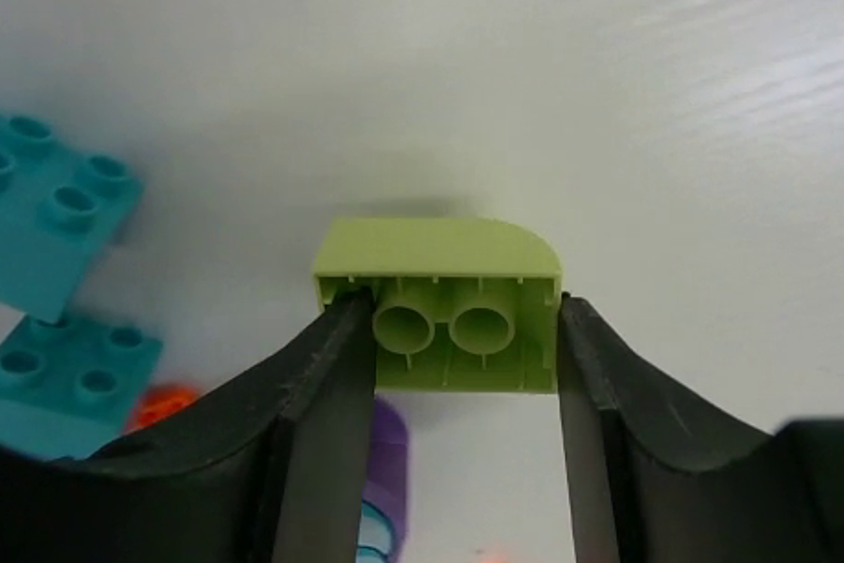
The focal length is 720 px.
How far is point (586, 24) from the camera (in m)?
0.152
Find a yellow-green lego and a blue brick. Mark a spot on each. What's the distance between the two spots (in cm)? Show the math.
Yellow-green lego: at (466, 288), depth: about 13.9 cm
Blue brick: at (13, 213), depth: about 12.9 cm
Difference across the image: about 8.3 cm
Depth difference = 13.9 - 12.9 = 1.0 cm
Total distance = sqrt(difference across the image^2 + depth difference^2) = sqrt(8.3^2 + 1.0^2) = 8.4 cm
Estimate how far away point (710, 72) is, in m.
0.159
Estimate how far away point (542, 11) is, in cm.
15.0
